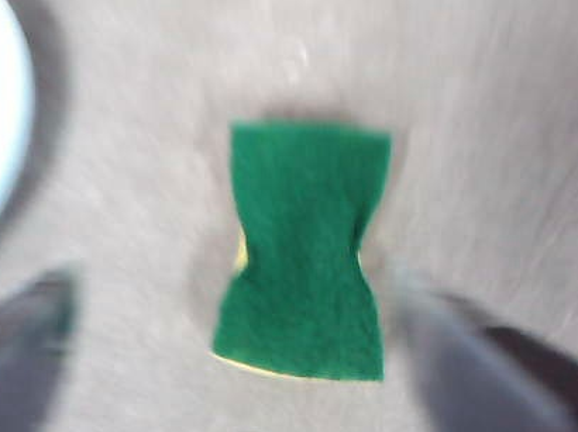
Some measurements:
The gripper's remaining advance to be level with the green cloth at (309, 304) is 94 millimeters.
With respect to the gripper tips, the lateral displacement of the green cloth is 28 millimeters right.
The gripper's vertical error to the green cloth, expressed in its own frame, is 72 millimeters down.
